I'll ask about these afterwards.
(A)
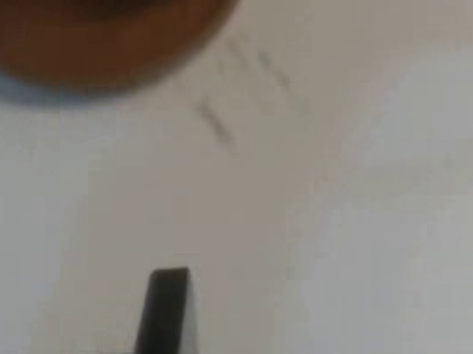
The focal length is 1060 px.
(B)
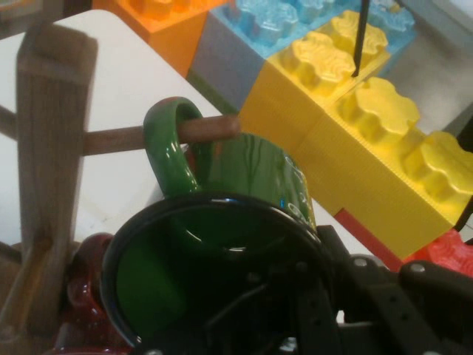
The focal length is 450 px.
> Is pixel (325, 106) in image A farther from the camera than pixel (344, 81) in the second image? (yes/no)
No.
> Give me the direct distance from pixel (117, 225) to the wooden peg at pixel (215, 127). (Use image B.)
30.9 cm.
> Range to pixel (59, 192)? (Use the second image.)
18.9 cm.
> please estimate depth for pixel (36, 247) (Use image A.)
41.4 cm.
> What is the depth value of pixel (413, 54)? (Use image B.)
239.7 cm.
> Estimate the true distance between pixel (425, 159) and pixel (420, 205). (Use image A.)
1.9 cm.
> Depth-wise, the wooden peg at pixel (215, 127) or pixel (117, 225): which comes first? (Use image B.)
The wooden peg at pixel (215, 127).
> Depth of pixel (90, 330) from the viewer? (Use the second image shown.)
27.1 cm.
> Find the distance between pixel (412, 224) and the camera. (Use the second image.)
86.5 cm.
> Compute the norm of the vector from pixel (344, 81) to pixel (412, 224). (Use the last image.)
31.8 cm.
